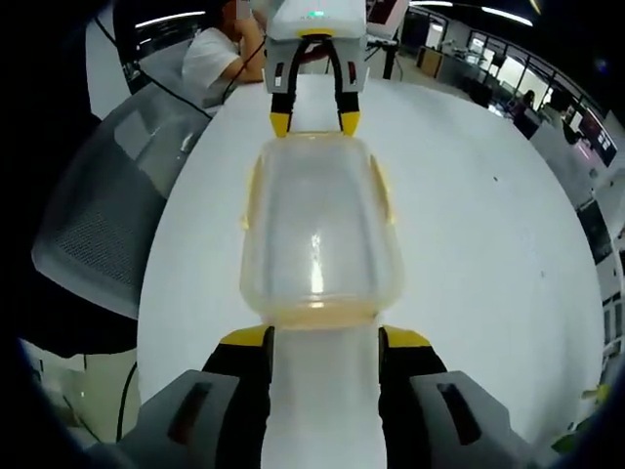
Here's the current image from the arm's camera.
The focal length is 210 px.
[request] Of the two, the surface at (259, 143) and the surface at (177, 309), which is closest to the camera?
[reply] The surface at (177, 309).
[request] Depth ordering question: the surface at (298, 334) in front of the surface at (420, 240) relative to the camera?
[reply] Yes.
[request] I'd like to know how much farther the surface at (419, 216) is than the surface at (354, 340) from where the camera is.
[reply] 68 mm.
